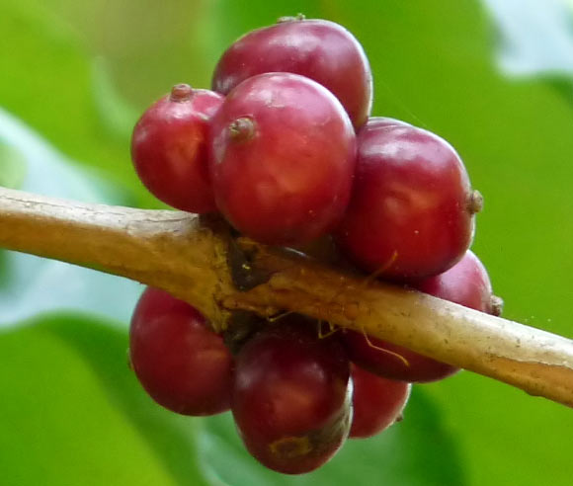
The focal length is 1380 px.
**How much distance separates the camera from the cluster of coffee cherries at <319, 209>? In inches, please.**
4.4 inches.

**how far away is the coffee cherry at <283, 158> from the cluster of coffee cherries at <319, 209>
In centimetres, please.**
0.5 centimetres.

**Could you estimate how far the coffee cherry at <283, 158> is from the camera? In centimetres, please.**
10.9 centimetres.

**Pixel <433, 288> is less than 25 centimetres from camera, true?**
Yes.

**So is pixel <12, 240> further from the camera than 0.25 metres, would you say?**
No.

